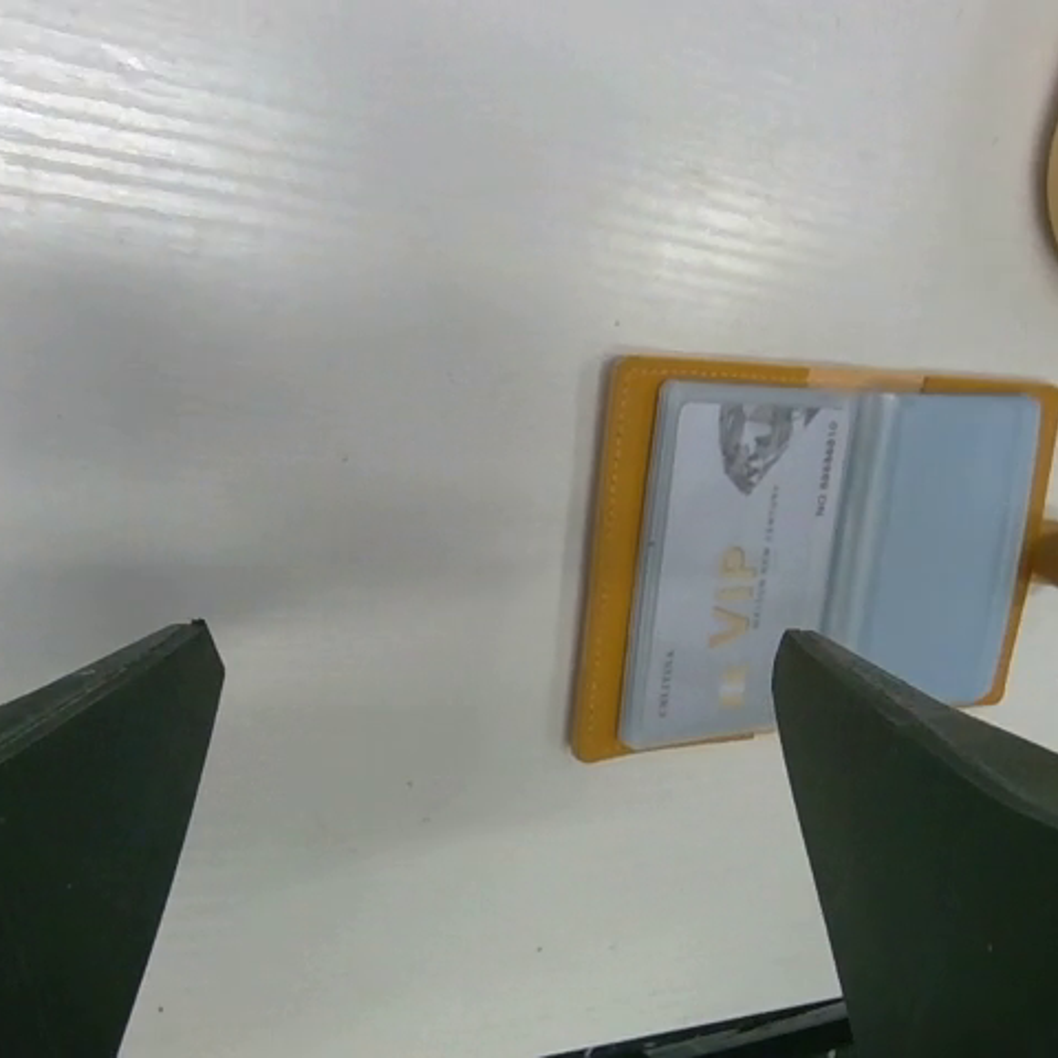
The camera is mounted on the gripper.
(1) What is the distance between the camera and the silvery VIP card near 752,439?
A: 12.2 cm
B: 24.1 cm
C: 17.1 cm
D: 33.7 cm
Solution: B
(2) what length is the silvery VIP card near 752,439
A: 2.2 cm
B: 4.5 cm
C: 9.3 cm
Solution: C
